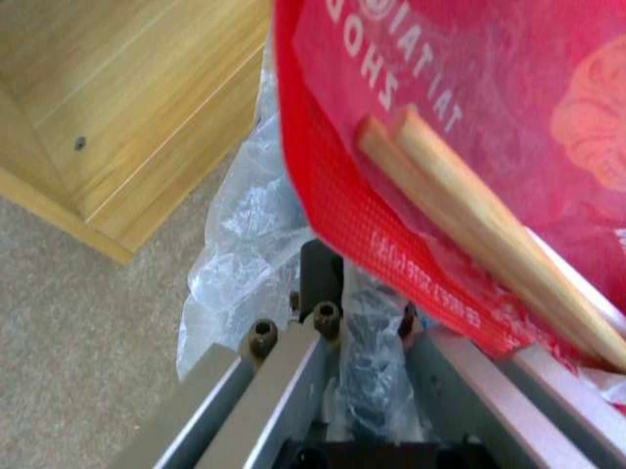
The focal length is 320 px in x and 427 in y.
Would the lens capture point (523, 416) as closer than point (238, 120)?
Yes

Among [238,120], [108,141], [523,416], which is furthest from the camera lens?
[238,120]

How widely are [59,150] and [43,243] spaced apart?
0.14 metres

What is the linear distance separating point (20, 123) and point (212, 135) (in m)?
0.19

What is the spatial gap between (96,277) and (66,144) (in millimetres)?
130

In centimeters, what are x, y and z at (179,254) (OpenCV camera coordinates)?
(-16.7, 1.7, 40.4)

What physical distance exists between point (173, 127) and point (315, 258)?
0.28 meters

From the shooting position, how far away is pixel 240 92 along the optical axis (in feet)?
1.31

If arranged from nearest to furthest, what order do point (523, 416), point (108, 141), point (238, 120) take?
point (523, 416) < point (108, 141) < point (238, 120)

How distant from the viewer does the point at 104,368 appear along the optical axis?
1.222 feet

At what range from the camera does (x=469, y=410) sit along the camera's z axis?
7.9 centimetres

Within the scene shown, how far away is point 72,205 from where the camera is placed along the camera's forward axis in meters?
0.31

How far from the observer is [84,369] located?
37.3cm

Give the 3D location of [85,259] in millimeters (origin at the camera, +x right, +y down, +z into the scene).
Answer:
(-290, 22, 404)

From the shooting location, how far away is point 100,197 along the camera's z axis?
323 millimetres

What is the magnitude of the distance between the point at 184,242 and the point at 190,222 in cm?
2.1

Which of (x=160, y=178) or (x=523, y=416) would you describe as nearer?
(x=523, y=416)

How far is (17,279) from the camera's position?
1.312ft

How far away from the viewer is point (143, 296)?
0.39 m

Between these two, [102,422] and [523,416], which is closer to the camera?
[523,416]

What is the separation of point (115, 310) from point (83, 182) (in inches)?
5.04

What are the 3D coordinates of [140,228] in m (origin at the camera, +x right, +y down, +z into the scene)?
(-0.209, -0.008, 0.388)

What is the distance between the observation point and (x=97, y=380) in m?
0.37
